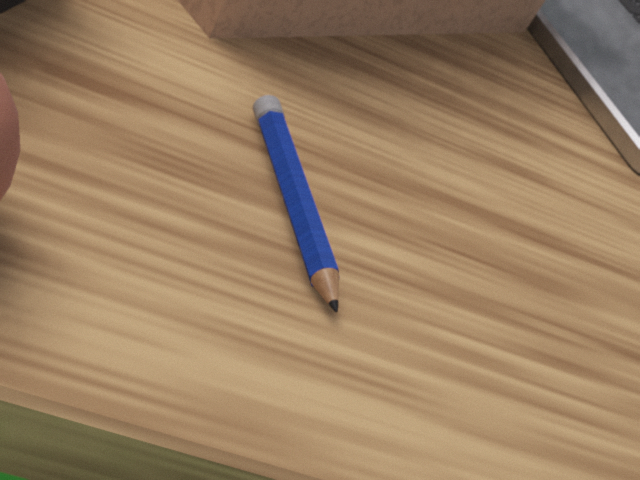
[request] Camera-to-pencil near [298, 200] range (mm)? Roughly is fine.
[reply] The camera is separated from the pencil near [298, 200] by 245mm.
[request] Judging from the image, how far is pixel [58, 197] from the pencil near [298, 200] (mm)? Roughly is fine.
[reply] In the real scene, pixel [58, 197] and the pencil near [298, 200] are separated by 66mm, point to point.
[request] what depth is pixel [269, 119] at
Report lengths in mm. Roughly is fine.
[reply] In this image, the depth of pixel [269, 119] is roughly 268mm.
